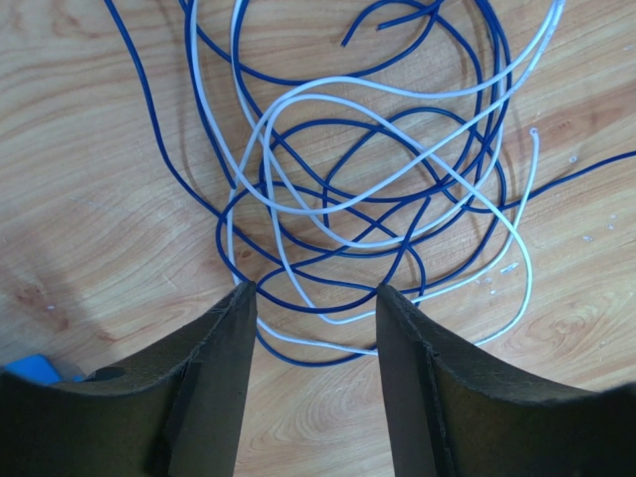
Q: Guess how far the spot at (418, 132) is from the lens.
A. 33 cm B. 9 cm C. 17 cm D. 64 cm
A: C.
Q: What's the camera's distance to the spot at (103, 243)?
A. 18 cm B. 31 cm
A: A.
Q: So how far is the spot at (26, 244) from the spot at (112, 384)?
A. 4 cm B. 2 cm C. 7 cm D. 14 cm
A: D.
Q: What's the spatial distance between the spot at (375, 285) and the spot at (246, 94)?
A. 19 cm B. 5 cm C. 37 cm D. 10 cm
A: D.
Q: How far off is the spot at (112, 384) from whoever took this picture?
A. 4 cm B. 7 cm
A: B.
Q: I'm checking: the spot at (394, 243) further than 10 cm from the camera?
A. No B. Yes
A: B.
